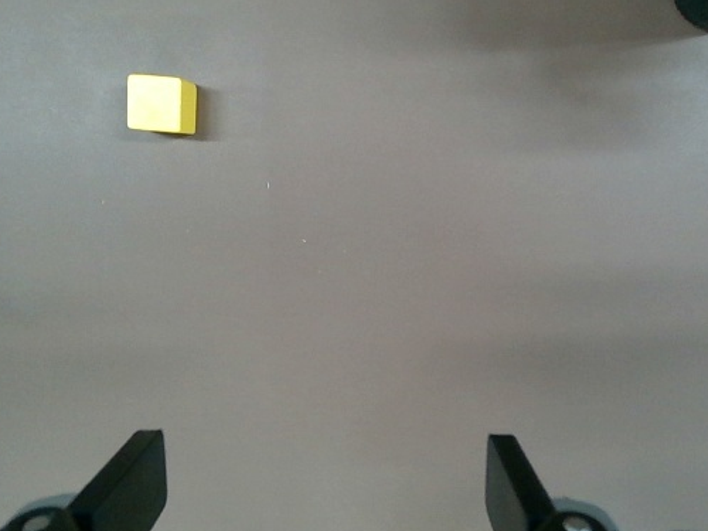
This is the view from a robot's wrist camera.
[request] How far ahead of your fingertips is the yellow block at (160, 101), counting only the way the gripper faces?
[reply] 35.9 centimetres
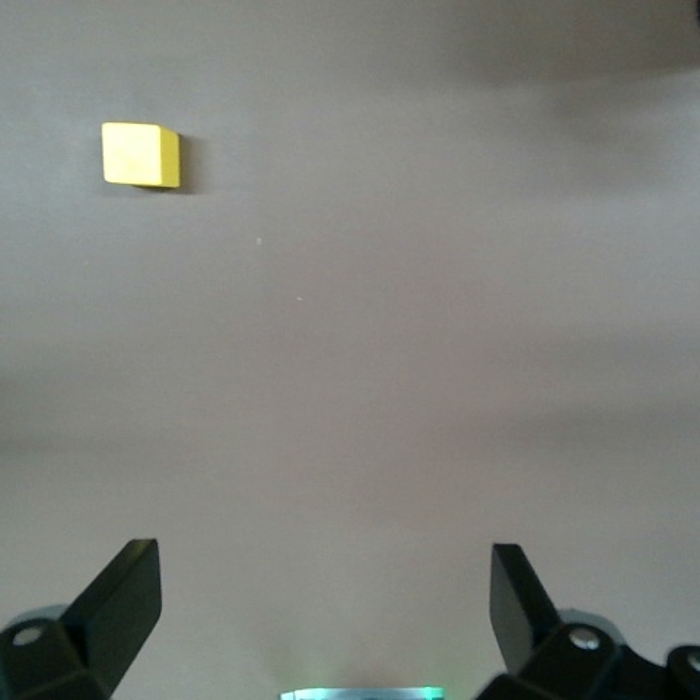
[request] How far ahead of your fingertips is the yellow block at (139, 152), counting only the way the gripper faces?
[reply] 34.2 centimetres
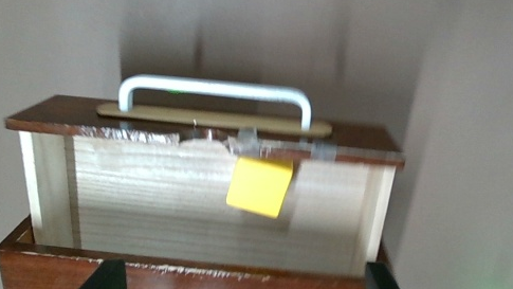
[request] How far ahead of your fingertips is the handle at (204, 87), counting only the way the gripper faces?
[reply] 19.3 centimetres
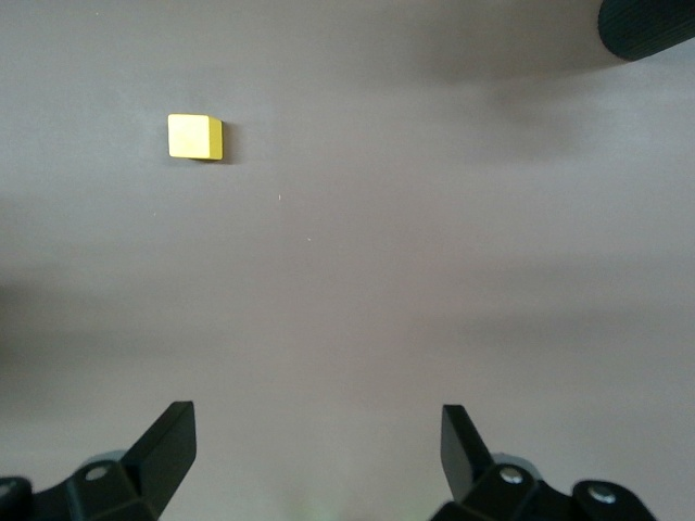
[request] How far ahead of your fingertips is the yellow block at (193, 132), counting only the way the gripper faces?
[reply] 35.6 centimetres
